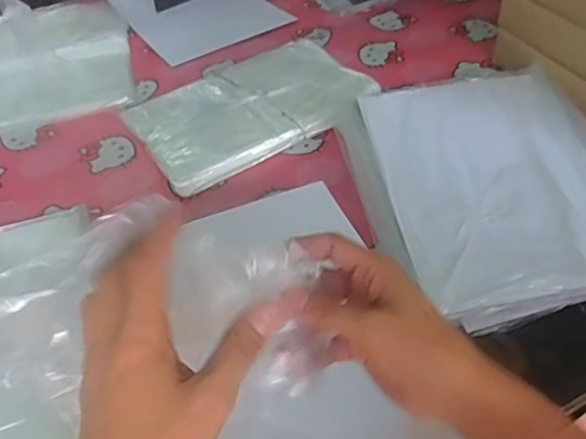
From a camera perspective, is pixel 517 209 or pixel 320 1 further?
pixel 320 1

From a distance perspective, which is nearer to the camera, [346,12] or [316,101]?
[316,101]

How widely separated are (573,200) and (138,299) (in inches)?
20.14

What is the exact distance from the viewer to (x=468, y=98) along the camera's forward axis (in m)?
0.773

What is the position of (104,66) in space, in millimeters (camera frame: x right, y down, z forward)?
(-324, -263, 1034)

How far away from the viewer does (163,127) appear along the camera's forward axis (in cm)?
85.7

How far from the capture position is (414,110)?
0.772m

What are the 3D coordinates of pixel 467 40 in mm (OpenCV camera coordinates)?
(300, -308, 981)

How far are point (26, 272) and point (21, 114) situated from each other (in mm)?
689

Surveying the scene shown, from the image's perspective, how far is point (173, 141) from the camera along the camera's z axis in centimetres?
81.5

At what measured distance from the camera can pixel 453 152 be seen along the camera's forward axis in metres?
0.710

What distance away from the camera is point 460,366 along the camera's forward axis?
12.55 inches

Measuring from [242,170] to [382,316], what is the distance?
0.477m

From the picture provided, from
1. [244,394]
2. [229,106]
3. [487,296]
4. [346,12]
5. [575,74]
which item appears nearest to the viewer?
[244,394]

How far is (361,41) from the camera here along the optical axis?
1.018 m

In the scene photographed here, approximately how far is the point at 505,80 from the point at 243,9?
1.983 feet

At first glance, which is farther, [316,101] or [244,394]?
[316,101]

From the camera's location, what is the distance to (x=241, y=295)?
0.339 meters

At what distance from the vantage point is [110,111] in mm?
935

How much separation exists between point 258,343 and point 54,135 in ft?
2.353

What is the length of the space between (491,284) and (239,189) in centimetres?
34.3

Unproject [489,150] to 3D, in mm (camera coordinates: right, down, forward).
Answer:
(241, -85, 701)

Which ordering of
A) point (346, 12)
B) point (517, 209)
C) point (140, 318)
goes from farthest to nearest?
point (346, 12) > point (517, 209) > point (140, 318)
